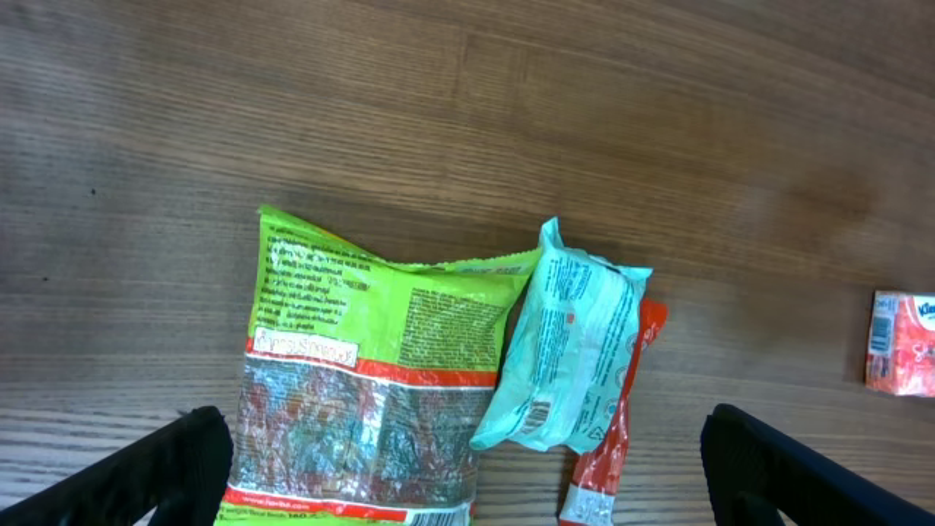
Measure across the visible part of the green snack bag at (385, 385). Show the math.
Physical span ≈ 12.2 cm
Edge pixels: (246, 366), (489, 400)
Apparent span = √((489 - 246)² + (400 - 366)²) = 245 px
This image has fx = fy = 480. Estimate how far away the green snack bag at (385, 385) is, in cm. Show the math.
Depth = focal length · physical span / apparent span = 480 · 12.2 / 245 = 23.9 cm
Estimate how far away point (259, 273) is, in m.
0.226
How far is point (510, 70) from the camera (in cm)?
27.2
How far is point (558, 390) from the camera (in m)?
0.248
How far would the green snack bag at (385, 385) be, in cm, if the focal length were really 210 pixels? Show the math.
Depth = focal length · physical span / apparent span = 210 · 12.2 / 245 = 10.5 cm
